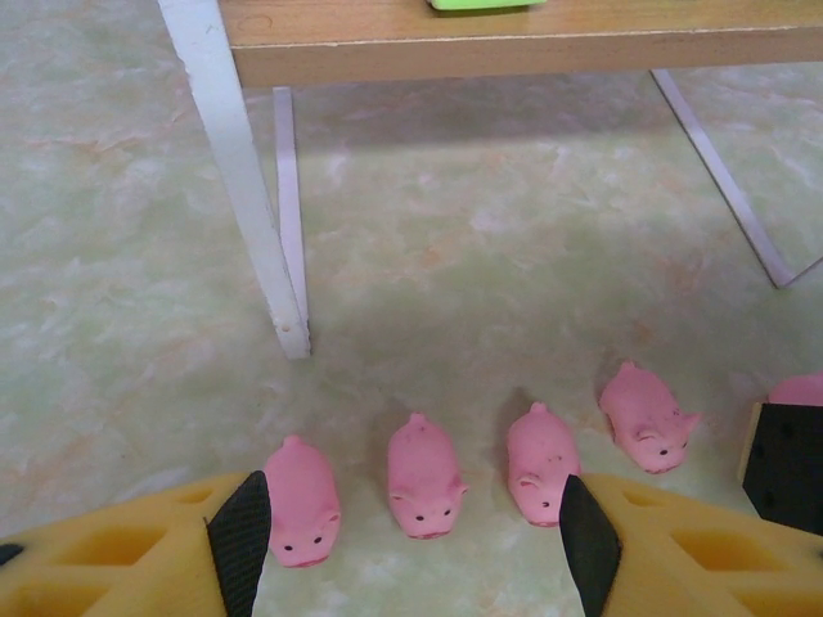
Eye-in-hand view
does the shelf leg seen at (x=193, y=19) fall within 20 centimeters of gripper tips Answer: Yes.
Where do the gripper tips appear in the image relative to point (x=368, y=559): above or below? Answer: Above.
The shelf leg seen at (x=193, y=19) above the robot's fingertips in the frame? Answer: Yes.
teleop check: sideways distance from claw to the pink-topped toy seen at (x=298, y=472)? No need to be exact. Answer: Left by 2 inches.
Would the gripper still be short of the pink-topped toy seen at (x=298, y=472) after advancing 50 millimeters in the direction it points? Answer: Yes.
